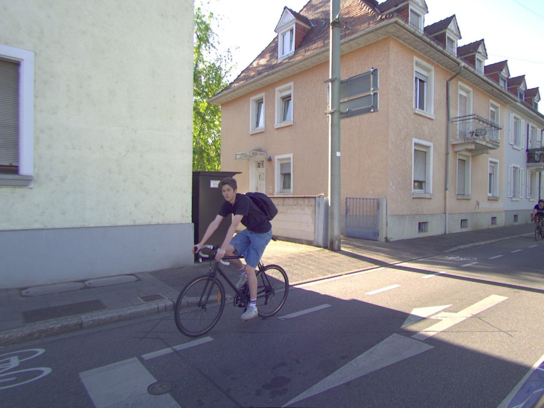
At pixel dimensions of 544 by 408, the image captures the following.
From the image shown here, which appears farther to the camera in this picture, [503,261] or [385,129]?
[385,129]

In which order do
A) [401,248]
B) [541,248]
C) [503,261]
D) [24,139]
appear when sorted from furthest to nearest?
1. [541,248]
2. [401,248]
3. [503,261]
4. [24,139]

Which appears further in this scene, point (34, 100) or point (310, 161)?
point (310, 161)

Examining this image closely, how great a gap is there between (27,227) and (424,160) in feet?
44.7

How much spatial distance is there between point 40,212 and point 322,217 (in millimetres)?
6829

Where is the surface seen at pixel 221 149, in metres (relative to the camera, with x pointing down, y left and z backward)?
(-3.24, 3.10, -20.95)

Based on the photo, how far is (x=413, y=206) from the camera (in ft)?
43.2

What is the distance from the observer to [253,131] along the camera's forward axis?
718 inches

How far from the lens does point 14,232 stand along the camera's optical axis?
17.4ft

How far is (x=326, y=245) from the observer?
992 centimetres

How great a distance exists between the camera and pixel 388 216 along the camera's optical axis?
1201 centimetres

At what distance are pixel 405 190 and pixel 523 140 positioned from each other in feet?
50.1

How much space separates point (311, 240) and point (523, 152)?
20.0 meters

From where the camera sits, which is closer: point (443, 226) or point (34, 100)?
point (34, 100)

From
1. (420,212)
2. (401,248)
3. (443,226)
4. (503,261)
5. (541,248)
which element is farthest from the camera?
(443,226)

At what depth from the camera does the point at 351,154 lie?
43.8 ft

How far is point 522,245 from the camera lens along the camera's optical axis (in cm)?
1191

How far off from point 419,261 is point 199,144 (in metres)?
22.7

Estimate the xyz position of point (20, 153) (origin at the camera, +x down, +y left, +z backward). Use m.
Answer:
(-0.77, 4.02, -5.45)

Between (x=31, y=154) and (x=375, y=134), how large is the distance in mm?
10551

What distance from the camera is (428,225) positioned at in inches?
554

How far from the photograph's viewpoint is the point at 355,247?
10201mm

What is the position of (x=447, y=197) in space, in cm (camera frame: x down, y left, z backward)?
(-30, -787, -1502)
